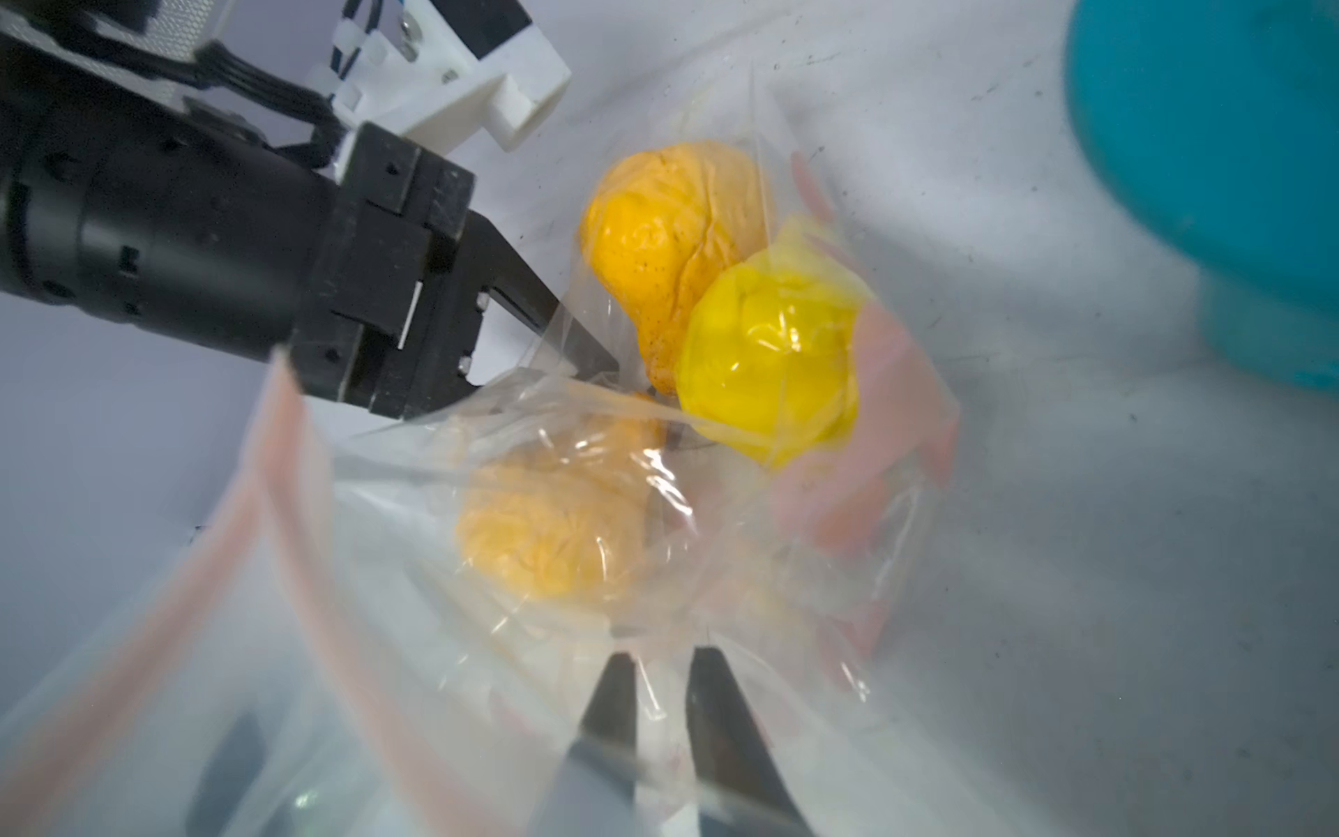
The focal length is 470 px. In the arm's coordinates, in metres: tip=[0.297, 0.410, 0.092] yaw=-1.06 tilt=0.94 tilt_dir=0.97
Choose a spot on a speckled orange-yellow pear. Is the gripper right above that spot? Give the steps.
Speckled orange-yellow pear: pixel (667, 238)
Where the gripper would land: (778, 646)
Offset right in the picture ≈ -0.006 m
Offset up in the picture ≈ 0.109 m
Picture right, in the arm's axes = (cos(yaw), sin(yaw)) = (cos(-1.06), sin(-1.06)) = (0.489, -0.872)
Picture up, in the arm's axes = (-sin(yaw), cos(yaw)) = (0.872, 0.489)
Move = offset right * picture right + offset up * picture up = -0.006 * (0.489, -0.872) + 0.109 * (0.872, 0.489) = (0.092, 0.059) m
Goal = tip + move = (0.297, 0.410) + (0.092, 0.059) = (0.389, 0.469) m
Length of the move = sqrt(0.092^2 + 0.059^2) = 0.109 m
Lined up (within 0.02 m)? 0.109 >= 0.02, so no
